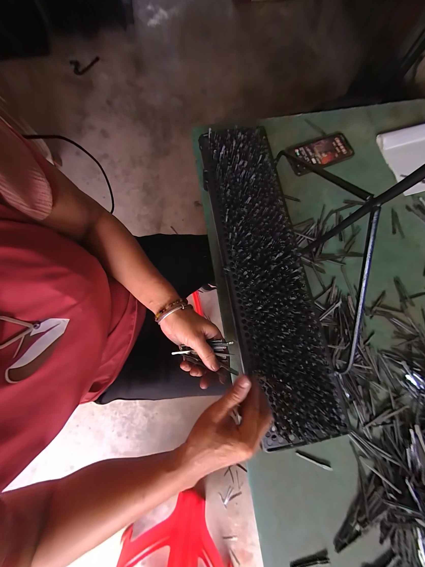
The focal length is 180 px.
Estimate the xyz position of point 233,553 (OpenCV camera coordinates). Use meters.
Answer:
(0.094, 1.182, 0.787)

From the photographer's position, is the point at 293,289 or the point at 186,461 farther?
the point at 293,289

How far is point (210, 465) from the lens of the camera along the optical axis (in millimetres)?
207

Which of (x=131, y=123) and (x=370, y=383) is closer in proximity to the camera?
(x=370, y=383)

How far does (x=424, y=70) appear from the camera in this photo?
2.659ft

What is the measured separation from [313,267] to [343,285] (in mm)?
75

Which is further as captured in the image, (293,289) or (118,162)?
(118,162)

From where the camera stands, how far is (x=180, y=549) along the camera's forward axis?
65.5 cm

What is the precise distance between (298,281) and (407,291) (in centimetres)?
29.9

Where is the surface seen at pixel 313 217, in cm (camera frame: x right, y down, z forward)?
(24.2, -15.9, 43.0)

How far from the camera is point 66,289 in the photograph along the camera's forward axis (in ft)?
0.679

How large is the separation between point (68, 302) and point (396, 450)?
591 mm

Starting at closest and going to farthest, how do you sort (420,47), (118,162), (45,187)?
(45,187) < (420,47) < (118,162)

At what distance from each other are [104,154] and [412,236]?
158.5cm

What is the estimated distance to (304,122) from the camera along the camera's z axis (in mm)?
470

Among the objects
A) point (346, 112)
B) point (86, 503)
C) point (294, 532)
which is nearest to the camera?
point (86, 503)

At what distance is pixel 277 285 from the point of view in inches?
12.19

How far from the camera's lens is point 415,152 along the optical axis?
457 mm

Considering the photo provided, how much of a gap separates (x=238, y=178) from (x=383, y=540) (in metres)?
0.691

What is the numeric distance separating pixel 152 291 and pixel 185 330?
0.082 meters

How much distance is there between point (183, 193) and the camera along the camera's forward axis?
1103 millimetres

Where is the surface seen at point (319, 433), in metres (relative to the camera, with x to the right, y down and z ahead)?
(0.164, 0.230, 0.276)

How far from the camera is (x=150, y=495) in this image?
0.210 metres
